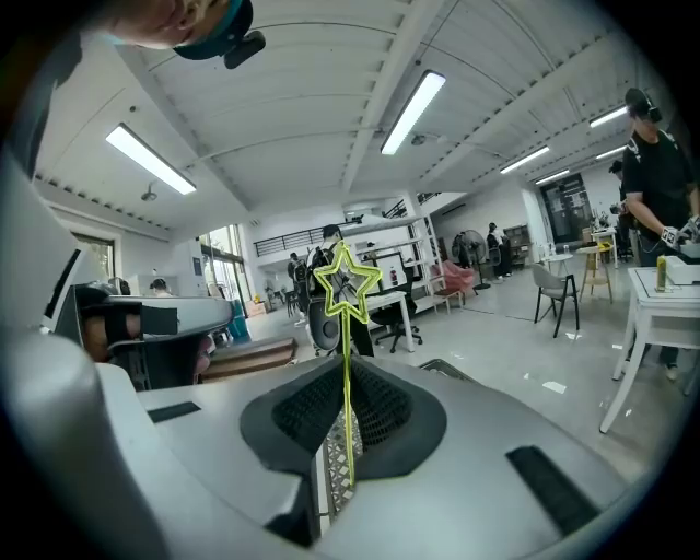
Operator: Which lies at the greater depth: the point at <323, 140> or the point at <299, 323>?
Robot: point at <299, 323>
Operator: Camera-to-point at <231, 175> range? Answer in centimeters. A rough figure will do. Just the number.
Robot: 175
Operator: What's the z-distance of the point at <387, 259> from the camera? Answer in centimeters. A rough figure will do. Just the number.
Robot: 196
